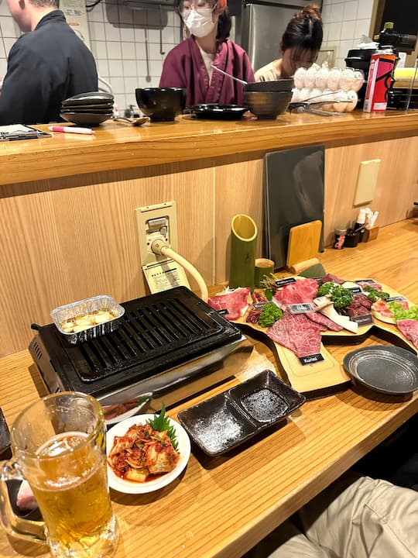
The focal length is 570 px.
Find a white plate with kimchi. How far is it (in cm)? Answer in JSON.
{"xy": [145, 455], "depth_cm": 78.6}
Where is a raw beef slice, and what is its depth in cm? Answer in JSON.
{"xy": [296, 334], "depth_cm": 102.5}
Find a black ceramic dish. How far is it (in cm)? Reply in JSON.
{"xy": [240, 412], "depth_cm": 89.2}
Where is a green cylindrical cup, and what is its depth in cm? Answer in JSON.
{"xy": [242, 251], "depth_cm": 114.4}
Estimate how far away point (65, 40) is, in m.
1.664
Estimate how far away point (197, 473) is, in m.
0.821
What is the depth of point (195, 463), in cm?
83.2
